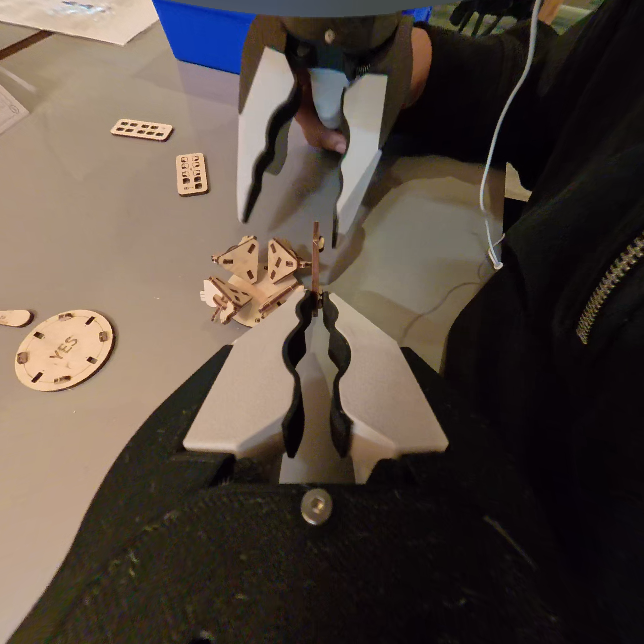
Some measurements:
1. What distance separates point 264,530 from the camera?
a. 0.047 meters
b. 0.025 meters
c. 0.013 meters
a
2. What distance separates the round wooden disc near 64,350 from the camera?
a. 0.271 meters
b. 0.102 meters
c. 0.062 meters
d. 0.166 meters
d
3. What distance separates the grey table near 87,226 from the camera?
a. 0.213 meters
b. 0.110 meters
a
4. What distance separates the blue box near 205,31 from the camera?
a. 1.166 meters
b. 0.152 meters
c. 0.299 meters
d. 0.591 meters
c
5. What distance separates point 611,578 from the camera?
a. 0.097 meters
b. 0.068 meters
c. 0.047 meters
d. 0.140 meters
a
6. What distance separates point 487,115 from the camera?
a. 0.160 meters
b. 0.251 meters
b
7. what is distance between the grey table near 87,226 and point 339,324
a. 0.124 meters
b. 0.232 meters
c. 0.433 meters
b
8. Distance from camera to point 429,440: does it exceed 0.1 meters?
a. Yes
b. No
b
